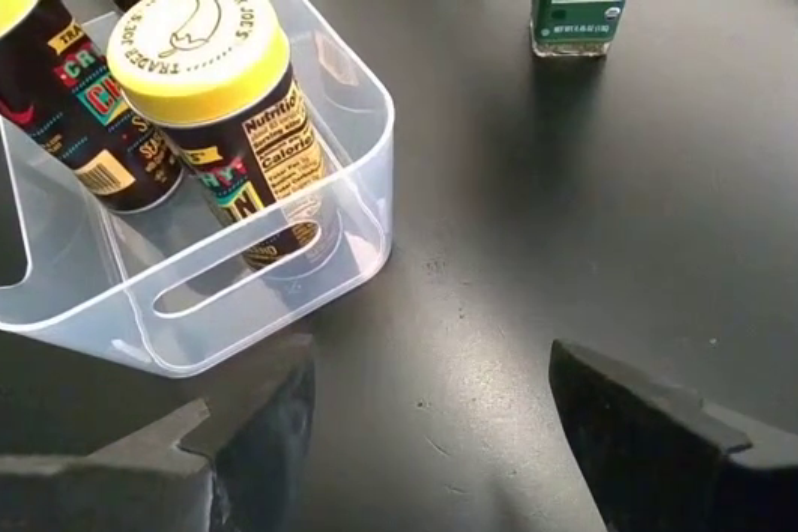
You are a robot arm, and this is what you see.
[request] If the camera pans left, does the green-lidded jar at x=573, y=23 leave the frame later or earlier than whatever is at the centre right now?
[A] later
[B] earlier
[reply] B
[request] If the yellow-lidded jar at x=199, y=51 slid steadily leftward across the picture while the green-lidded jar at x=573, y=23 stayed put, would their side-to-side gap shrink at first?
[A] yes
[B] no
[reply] B
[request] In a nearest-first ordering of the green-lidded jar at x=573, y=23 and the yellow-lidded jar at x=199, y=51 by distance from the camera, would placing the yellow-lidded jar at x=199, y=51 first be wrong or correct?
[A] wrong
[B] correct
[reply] B
